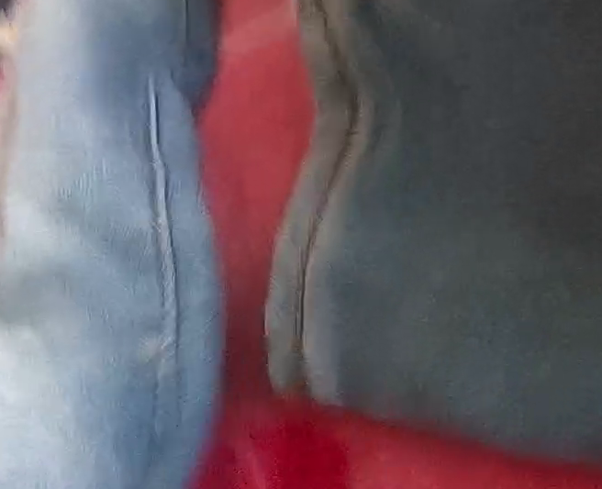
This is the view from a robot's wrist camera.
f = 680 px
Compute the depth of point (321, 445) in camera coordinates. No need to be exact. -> Roughly 17 cm.
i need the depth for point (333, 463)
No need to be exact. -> Roughly 17 cm.
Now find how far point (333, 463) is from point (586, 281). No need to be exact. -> Roughly 8 cm.
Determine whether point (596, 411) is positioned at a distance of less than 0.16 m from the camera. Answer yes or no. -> Yes.
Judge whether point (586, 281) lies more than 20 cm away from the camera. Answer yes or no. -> No.
